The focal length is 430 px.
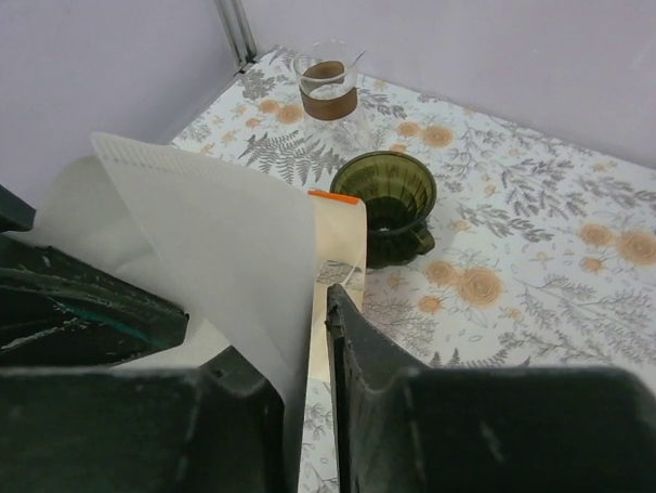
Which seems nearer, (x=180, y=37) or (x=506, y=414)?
(x=506, y=414)

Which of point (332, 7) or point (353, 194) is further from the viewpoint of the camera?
point (332, 7)

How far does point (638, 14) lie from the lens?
39.9 centimetres

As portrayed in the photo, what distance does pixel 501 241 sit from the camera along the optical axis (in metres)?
0.470

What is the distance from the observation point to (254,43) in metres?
0.736

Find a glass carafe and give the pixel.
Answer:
(327,81)

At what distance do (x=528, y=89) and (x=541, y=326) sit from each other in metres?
0.290

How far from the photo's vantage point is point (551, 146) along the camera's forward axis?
1.736ft

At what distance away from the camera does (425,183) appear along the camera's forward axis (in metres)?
0.430

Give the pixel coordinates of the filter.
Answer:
[384, 191]

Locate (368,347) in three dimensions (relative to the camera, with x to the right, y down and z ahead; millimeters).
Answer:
(9, 21, 91)

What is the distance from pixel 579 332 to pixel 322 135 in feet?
1.263

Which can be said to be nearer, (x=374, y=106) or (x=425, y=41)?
(x=425, y=41)

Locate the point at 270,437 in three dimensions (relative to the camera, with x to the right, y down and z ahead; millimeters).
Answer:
(-9, 28, 62)

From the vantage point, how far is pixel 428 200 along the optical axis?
16.39 inches

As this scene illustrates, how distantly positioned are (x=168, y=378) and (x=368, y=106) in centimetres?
61.7

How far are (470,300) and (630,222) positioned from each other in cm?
20.0

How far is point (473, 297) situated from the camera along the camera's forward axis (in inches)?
17.35

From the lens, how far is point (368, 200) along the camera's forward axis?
0.482 meters
